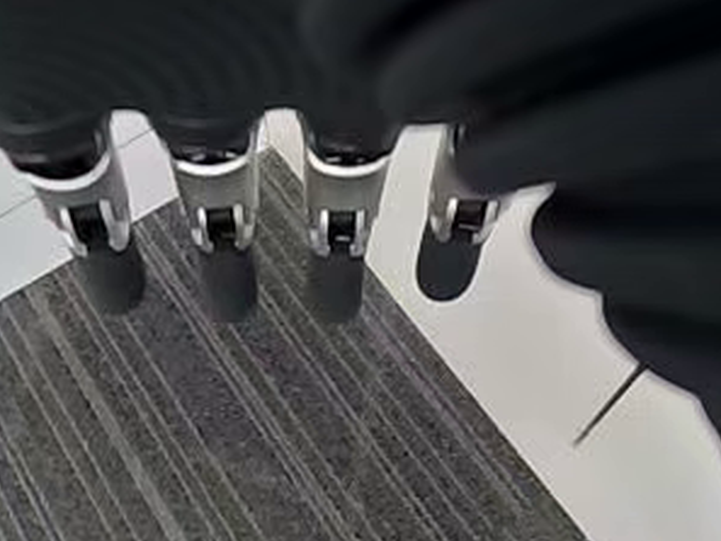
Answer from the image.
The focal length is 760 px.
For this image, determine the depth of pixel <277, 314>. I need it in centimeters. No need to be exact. approximately 65 cm
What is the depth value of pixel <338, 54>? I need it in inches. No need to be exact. approximately 3 in
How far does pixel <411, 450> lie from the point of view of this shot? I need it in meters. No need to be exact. approximately 0.59 m
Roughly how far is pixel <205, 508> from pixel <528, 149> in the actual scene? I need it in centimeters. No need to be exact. approximately 57 cm
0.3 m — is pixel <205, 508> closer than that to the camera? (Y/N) N
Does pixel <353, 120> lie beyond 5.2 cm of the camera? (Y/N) Y
